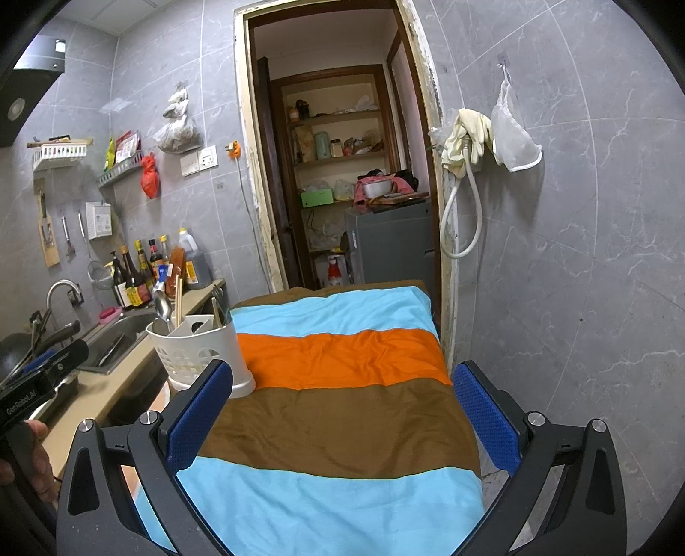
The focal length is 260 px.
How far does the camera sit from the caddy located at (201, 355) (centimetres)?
Around 35.3 centimetres

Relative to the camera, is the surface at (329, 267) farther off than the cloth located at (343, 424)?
Yes

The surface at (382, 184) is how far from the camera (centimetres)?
Around 153.9 centimetres

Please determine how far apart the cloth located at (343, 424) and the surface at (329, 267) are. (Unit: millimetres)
Around 1721 millimetres

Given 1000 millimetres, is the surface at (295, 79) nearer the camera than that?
No

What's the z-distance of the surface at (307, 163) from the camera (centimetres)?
Around 202.9 centimetres

